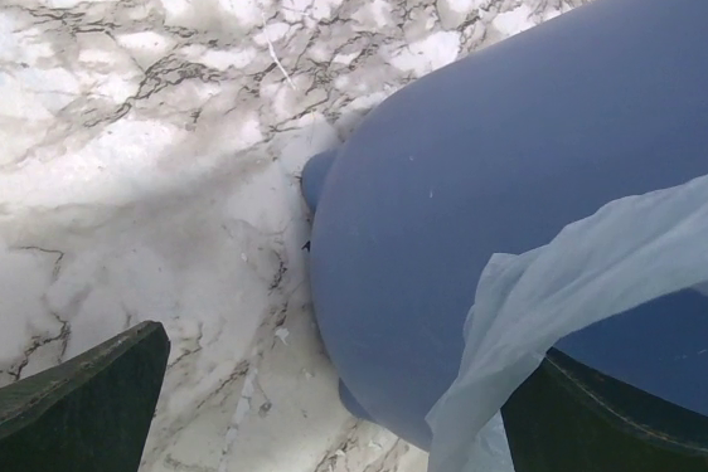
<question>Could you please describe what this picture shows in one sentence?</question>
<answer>A rounded blue plastic object with a thin, pale plastic liner draped over its edge rests on a white and grey marbled surface, with two dark gripper fingers at the bottom of the view.</answer>
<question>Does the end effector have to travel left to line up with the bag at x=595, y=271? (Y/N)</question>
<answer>N</answer>
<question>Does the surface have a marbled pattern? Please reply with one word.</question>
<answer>Yes</answer>
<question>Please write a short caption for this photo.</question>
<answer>A gripper reaches toward a blue container with a translucent plastic liner.</answer>
